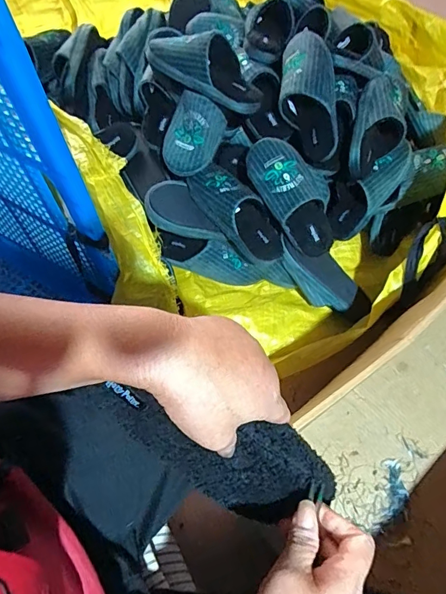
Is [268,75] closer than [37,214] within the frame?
No

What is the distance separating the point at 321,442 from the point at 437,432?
0.23 meters

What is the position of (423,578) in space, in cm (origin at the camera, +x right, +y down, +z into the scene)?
(32.6, 45.6, 68.6)

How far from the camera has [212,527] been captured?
754 mm

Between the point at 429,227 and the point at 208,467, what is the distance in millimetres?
621

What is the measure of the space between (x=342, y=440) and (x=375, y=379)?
0.494 ft

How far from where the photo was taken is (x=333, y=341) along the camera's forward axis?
816 millimetres

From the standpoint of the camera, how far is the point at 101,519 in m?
0.40

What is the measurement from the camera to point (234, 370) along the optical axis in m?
0.28

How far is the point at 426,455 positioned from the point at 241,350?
0.67m

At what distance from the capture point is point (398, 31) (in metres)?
1.21

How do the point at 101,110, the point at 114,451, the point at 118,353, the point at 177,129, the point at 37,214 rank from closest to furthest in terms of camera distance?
the point at 118,353 → the point at 114,451 → the point at 37,214 → the point at 177,129 → the point at 101,110

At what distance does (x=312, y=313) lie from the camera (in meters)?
0.93

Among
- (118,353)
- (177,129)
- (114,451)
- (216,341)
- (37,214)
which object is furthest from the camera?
(177,129)

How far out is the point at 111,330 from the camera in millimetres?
267

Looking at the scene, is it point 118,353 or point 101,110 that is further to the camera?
point 101,110

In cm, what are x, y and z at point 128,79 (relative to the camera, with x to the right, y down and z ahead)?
(-22.6, -52.0, 100.6)

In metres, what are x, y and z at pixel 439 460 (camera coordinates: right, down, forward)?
(0.419, 0.315, 0.813)

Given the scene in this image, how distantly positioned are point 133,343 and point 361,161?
2.455ft

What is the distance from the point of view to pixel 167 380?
0.26m

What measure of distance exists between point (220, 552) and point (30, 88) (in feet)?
2.51

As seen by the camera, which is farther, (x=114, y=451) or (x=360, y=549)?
(x=114, y=451)

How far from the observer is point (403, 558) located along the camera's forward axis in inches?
27.72
